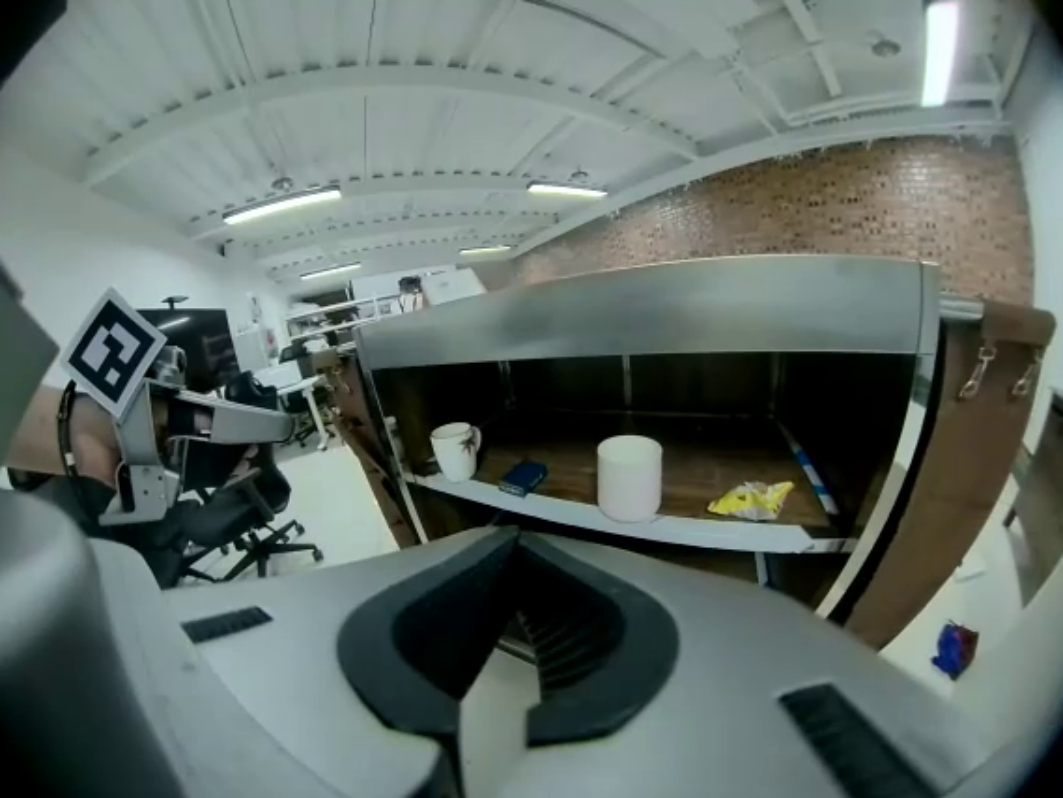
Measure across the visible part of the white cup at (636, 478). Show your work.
Real span ≈ 7.8 cm
Opposite edges: (598, 478), (660, 478)
Span in the image = 660 - 598 = 62 px
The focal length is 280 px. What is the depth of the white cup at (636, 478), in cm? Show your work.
Distance from the camera = focal length × real span / span in the image = 280 × 7.8 / 62 = 35.2 cm
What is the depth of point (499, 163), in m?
2.863
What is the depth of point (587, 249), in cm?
439.2
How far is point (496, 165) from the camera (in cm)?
288.8
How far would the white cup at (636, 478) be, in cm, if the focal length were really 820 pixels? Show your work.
Distance from the camera = focal length × real span / span in the image = 820 × 7.8 / 62 = 103.2 cm
